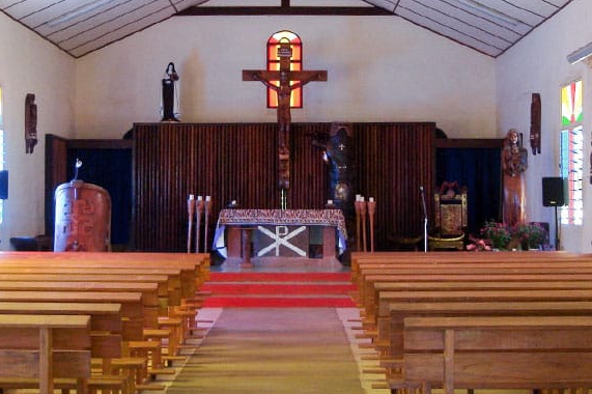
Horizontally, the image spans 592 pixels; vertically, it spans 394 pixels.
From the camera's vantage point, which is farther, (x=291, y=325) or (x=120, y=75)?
(x=120, y=75)

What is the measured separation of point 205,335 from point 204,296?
1093 millimetres

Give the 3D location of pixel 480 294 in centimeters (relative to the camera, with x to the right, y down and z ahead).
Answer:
(108, 57, 548)

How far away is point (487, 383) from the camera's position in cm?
396

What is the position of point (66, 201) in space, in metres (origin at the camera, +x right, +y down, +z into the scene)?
(-2.74, 0.06, 10.99)

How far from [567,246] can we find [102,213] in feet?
20.2

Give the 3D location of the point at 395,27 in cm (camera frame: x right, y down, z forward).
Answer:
(191, -325, 1774)

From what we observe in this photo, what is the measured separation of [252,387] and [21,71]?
9.37 meters

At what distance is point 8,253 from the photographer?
9591 mm

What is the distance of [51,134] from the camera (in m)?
15.8

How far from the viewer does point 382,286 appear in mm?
5849

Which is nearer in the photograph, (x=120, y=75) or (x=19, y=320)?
(x=19, y=320)

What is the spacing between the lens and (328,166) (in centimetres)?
1674

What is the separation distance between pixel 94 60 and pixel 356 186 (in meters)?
5.62

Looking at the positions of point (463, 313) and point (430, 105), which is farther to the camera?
point (430, 105)

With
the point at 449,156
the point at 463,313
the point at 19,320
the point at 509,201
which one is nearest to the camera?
the point at 19,320

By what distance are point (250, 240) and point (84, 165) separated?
17.0ft

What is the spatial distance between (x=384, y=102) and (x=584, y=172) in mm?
6548

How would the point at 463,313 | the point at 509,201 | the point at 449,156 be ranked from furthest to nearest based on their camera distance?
the point at 449,156
the point at 509,201
the point at 463,313

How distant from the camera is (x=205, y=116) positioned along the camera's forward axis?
17.7 metres

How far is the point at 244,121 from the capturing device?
57.2ft

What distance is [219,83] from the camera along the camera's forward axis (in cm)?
1770

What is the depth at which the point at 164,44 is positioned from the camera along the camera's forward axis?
1765 centimetres
